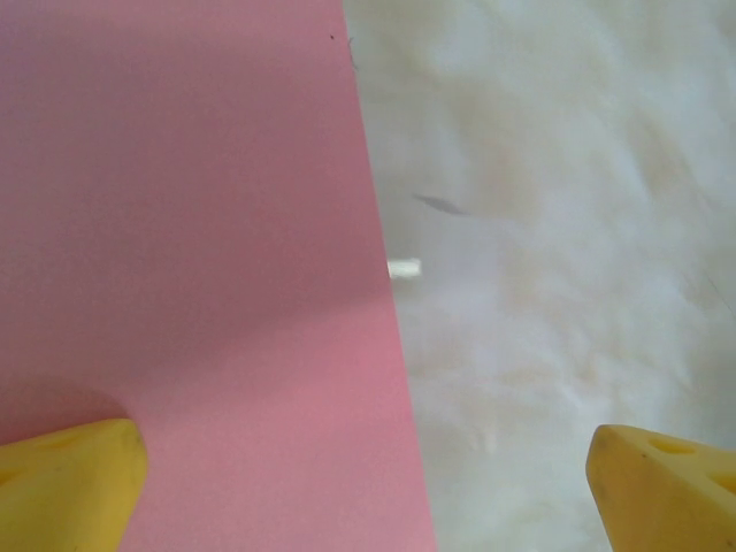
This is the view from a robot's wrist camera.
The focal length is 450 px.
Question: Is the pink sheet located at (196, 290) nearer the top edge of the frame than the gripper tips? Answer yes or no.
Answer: yes

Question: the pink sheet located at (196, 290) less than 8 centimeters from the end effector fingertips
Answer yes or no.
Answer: yes

